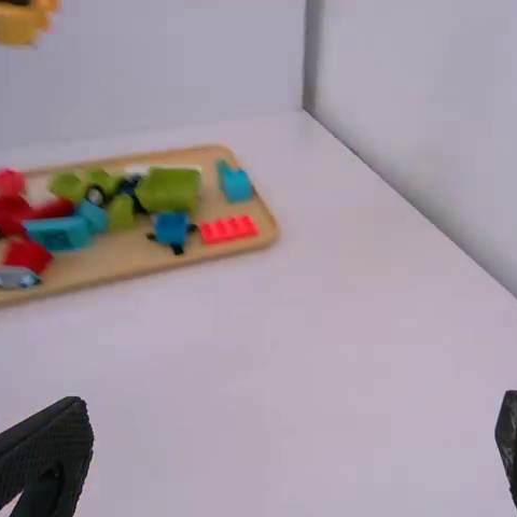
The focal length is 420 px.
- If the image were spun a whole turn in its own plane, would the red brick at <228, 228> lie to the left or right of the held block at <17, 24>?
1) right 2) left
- 1
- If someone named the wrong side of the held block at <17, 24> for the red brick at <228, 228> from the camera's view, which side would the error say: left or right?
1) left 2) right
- 1
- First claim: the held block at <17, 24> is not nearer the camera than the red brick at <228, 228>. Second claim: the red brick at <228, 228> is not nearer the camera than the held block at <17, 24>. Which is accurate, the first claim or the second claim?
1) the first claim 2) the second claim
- 2
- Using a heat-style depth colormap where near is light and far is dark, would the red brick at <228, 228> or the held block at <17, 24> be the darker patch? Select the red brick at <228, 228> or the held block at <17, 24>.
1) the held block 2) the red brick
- 2
